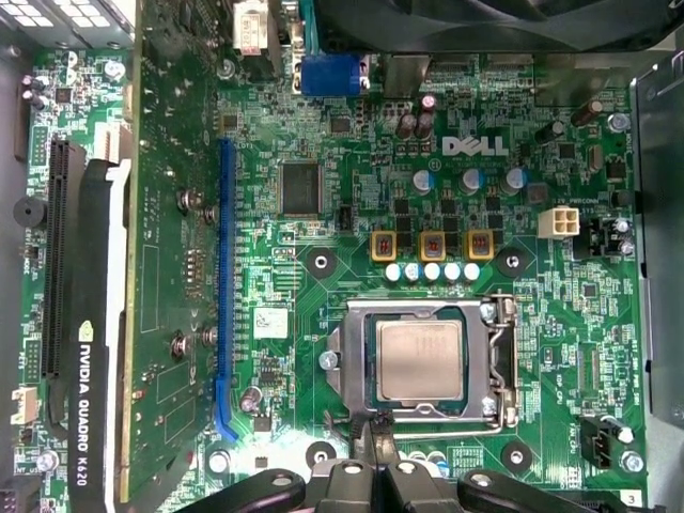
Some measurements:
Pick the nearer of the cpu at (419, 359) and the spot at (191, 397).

The spot at (191, 397)

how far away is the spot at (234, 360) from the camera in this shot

16.5 centimeters

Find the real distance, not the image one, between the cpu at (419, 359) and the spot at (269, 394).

5.9 centimeters

